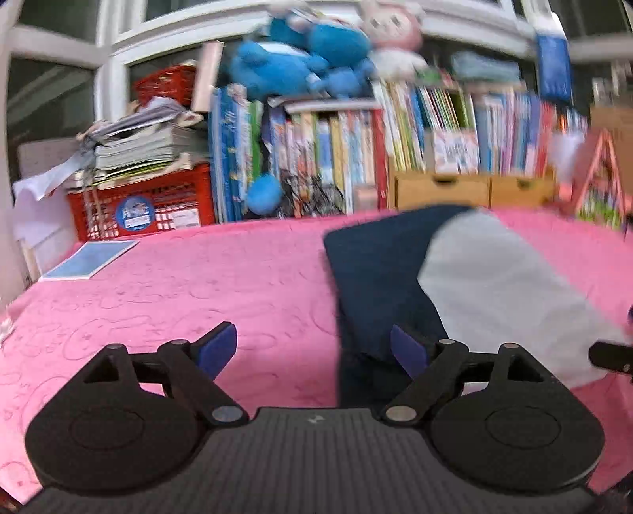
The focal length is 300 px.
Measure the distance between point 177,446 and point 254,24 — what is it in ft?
2.763

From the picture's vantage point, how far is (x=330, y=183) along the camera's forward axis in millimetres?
612

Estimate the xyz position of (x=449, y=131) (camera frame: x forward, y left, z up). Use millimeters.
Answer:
(542, -285, 266)

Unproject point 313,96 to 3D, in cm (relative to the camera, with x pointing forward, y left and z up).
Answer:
(53.5, 0.4, 32.3)

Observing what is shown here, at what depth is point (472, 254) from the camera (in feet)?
0.821

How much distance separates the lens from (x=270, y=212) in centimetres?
55.9

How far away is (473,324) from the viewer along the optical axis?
17.8 centimetres

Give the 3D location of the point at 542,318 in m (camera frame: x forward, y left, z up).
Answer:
(0.172, -0.172, -0.046)

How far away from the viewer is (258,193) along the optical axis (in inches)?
21.03

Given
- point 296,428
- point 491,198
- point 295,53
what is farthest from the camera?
point 491,198

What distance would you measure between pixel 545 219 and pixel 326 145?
51.0 cm

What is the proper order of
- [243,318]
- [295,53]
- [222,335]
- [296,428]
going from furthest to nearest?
[295,53]
[243,318]
[222,335]
[296,428]

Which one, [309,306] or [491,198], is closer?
[309,306]

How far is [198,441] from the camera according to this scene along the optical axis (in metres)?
0.049

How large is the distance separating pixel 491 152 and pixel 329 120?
1.263 feet

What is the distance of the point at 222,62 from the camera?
18.85 inches

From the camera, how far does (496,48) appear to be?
0.597 metres

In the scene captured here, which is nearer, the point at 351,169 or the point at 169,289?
the point at 169,289

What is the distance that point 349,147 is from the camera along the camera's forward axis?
58.6 cm

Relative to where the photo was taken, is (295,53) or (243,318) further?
(295,53)

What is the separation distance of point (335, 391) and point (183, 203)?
48.7 cm

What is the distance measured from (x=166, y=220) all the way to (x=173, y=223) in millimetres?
18

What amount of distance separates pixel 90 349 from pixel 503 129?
2.766 ft
